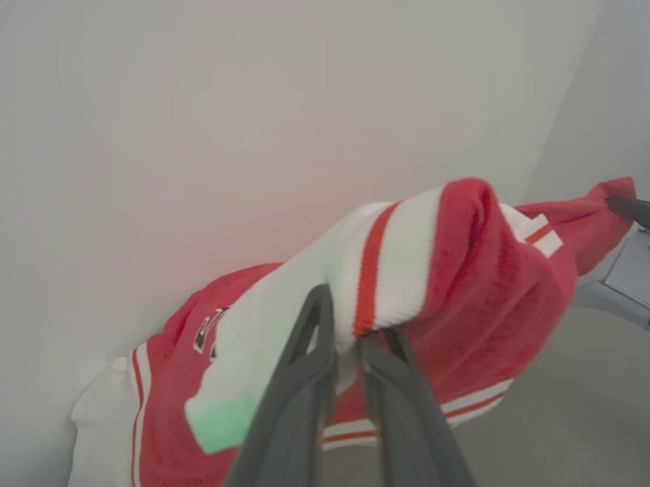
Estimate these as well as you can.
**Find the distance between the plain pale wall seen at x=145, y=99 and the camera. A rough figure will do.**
About 23 cm.

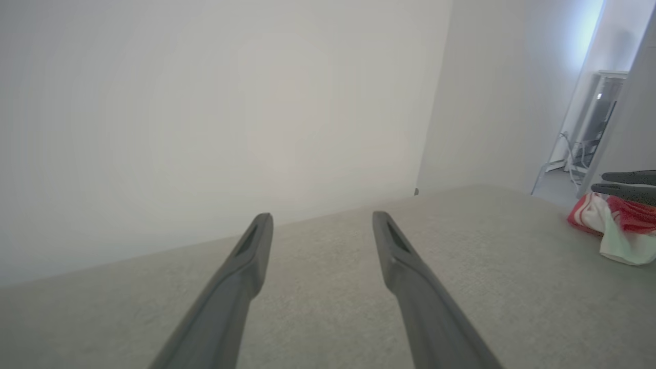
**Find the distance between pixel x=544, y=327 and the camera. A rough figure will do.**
About 21 cm.

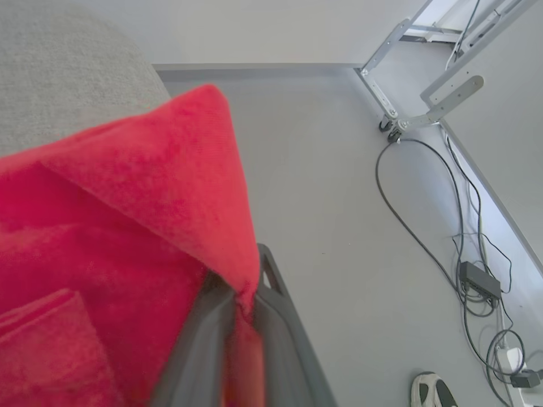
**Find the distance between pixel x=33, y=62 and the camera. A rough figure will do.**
About 20 cm.

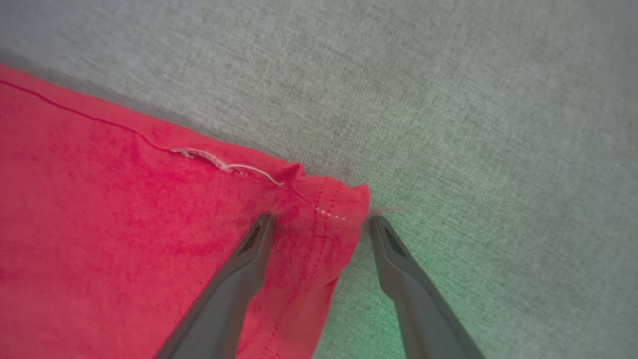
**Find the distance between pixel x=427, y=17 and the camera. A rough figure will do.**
About 11 cm.

